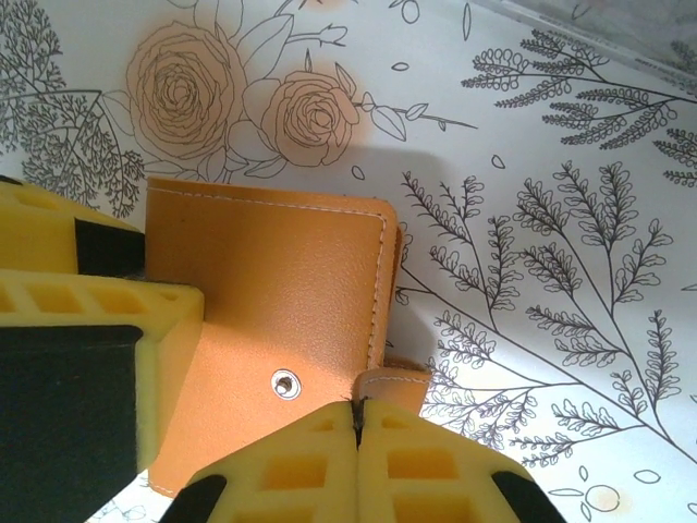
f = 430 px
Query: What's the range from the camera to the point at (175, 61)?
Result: roughly 5.0 inches
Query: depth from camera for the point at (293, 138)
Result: roughly 4.8 inches
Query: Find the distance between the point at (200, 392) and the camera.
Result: roughly 4.9 inches
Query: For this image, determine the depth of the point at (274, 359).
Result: roughly 4.5 inches
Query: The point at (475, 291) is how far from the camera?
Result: roughly 4.7 inches
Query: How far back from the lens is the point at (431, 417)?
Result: roughly 5.1 inches
